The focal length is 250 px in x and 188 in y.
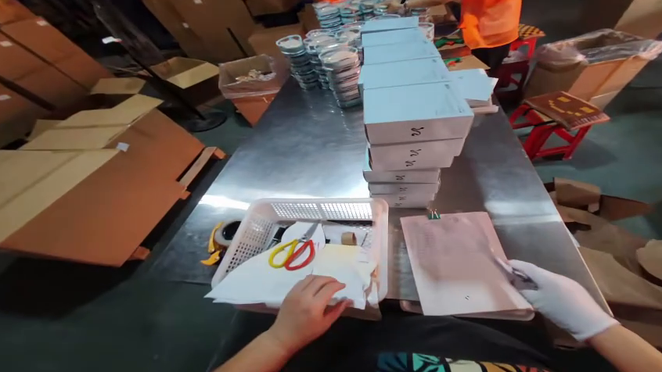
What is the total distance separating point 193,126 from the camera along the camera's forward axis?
3.059 meters

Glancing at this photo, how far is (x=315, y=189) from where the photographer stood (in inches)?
36.59

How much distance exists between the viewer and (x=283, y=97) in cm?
144.8

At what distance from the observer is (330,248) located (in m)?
0.694

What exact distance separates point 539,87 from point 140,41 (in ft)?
9.390

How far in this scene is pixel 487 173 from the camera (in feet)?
2.506

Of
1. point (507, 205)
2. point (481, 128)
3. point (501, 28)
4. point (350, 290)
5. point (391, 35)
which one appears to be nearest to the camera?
point (350, 290)

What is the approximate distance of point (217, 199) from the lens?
3.427ft

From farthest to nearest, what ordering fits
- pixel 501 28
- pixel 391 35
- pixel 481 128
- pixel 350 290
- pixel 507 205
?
pixel 501 28
pixel 481 128
pixel 507 205
pixel 391 35
pixel 350 290

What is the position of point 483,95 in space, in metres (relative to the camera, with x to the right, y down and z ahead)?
(0.607, -0.479, 0.871)

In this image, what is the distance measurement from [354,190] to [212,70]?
2606 millimetres

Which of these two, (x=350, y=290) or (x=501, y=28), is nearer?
(x=350, y=290)

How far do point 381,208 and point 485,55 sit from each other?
5.196 feet

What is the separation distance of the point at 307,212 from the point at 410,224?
12.31 inches

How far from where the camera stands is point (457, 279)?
0.601 metres

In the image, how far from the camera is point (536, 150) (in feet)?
4.261

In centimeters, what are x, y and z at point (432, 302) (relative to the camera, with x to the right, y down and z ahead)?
(24.0, 35.6, 59.8)

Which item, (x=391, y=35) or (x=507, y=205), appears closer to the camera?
(x=391, y=35)

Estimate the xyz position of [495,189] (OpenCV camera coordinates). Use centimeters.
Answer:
(51.2, 1.3, 72.3)

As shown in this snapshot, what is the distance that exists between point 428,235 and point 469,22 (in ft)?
5.113

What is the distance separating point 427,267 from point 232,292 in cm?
45.6

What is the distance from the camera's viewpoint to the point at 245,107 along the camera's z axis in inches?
93.43

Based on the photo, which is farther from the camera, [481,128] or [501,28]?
[501,28]
